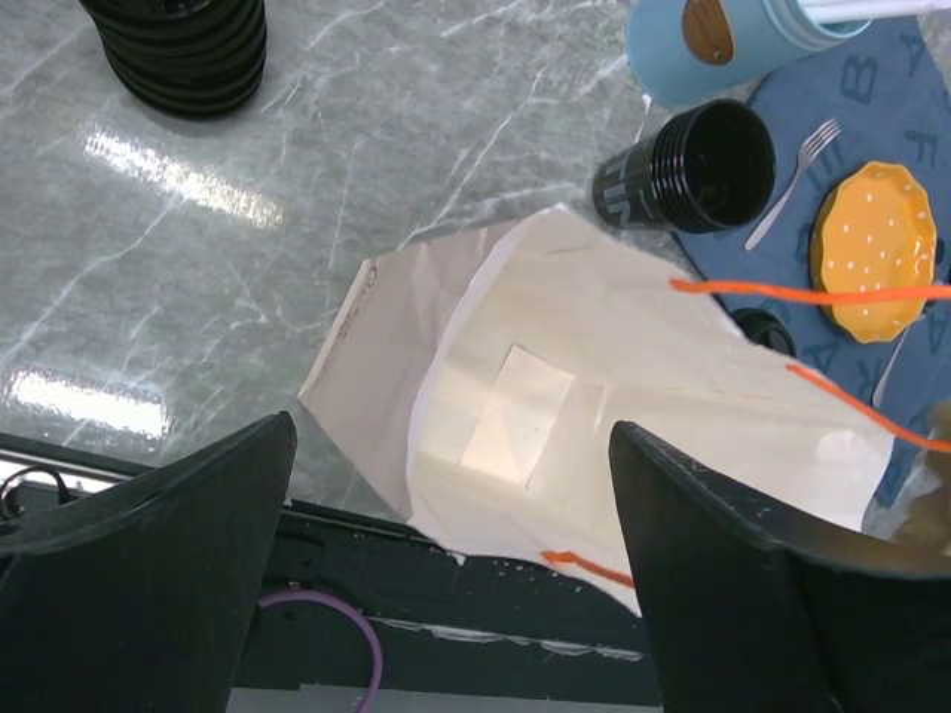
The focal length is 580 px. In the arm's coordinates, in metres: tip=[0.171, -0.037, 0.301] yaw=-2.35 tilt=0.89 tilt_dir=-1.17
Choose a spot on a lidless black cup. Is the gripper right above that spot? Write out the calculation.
Lidless black cup: at (702, 177)
Going straight down, the gripper lands at: (405, 407)
Offset right in the picture: about 0.306 m
Offset up in the picture: about 0.140 m
Picture right, in the arm's axes = (cos(yaw), sin(yaw)) = (cos(-2.35), sin(-2.35)) = (-0.703, -0.711)
Picture up, in the arm's axes = (-sin(yaw), cos(yaw)) = (0.711, -0.703)
Move = offset right * picture right + offset up * picture up = 0.306 * (-0.703, -0.711) + 0.140 * (0.711, -0.703) = (-0.116, -0.316) m
Target = tip + move = (0.171, -0.037) + (-0.116, -0.316) = (0.055, -0.353) m
Length of the move = sqrt((-0.116)^2 + (-0.316)^2) = 0.337 m
Lined up (within 0.02 m)? 0.337 >= 0.02, so no
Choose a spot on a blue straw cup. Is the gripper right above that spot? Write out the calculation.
Blue straw cup: at (691, 48)
Going straight down, the gripper lands at: (405, 407)
Offset right in the picture: about 0.294 m
Offset up in the picture: about 0.239 m
Picture right, in the arm's axes = (cos(yaw), sin(yaw)) = (cos(-2.35), sin(-2.35)) = (-0.703, -0.711)
Picture up, in the arm's axes = (-sin(yaw), cos(yaw)) = (0.711, -0.703)
Move = offset right * picture right + offset up * picture up = 0.294 * (-0.703, -0.711) + 0.239 * (0.711, -0.703) = (-0.037, -0.377) m
Target = tip + move = (0.171, -0.037) + (-0.037, -0.377) = (0.134, -0.414) m
Length of the move = sqrt((-0.037)^2 + (-0.377)^2) = 0.379 m
Lined up (within 0.02 m)? 0.379 >= 0.02, so no
